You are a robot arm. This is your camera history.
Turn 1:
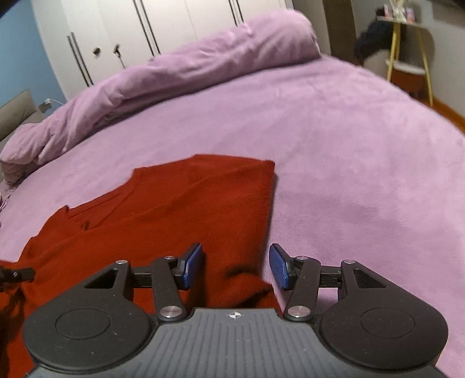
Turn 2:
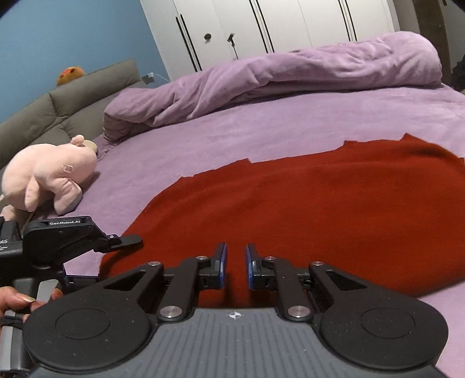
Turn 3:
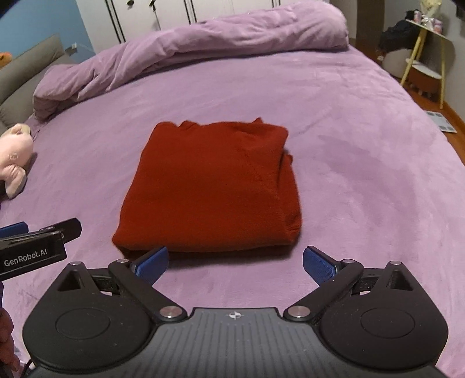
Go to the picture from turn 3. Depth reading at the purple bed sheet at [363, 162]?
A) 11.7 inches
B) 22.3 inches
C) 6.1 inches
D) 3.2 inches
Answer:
A
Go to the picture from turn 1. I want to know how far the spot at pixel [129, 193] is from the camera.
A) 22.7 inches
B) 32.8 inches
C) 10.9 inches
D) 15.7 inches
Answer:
C
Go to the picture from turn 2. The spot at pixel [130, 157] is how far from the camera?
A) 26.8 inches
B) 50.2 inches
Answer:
A
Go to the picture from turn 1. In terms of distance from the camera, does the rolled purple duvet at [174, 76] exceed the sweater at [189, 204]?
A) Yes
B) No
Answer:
A
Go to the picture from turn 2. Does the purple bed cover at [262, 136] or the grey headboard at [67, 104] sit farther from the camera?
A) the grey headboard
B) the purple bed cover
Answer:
A
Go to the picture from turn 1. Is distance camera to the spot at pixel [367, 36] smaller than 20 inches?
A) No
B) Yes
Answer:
A
